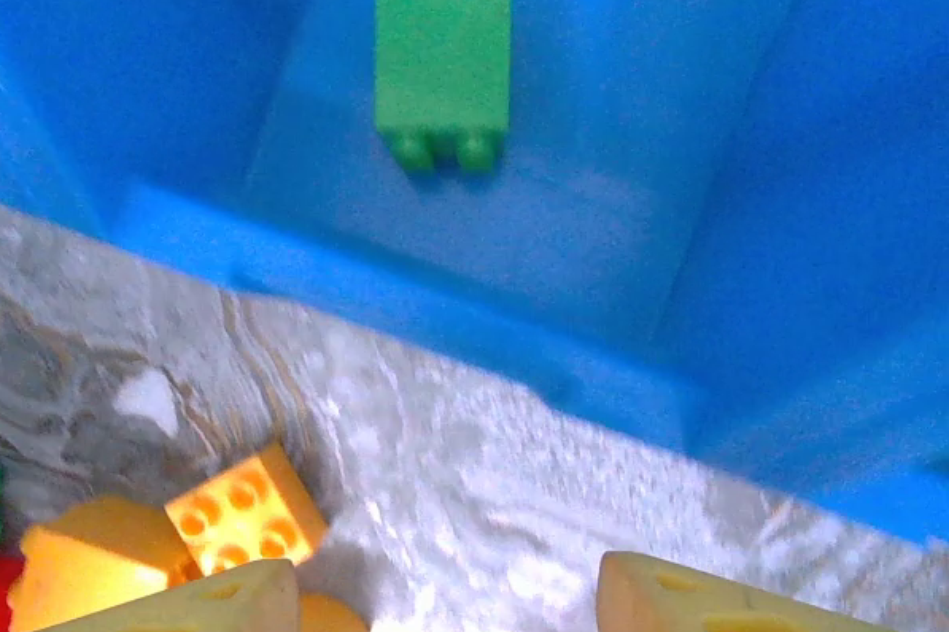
<question>To stop the green brick at (442, 18) from being pushed sideways into the yellow-orange brick at (255, 510), which side of the green brick at (442, 18) should a stopper go on, right or left, as the camera sees it?</question>
<answer>left</answer>
<question>If this photo were placed immediately to the left of another photo, would the yellow-orange brick at (255, 510) be closer to the join than to this photo's outer edge?</question>
<answer>no</answer>
